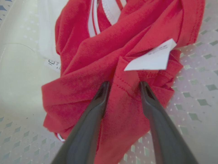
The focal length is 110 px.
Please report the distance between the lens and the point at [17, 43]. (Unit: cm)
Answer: ~15.2 centimetres
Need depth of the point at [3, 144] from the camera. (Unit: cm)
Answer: ~12.7 centimetres
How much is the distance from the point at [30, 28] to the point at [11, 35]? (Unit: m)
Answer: ~0.024 metres
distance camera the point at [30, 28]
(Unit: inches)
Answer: ~6.1 inches
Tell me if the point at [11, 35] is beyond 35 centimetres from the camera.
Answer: nope
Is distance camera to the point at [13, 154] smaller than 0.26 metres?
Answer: yep
